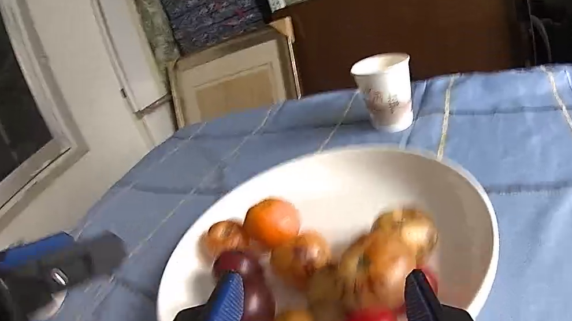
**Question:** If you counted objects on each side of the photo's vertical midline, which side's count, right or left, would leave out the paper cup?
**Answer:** Left.

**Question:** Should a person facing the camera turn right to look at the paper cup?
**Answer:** No.

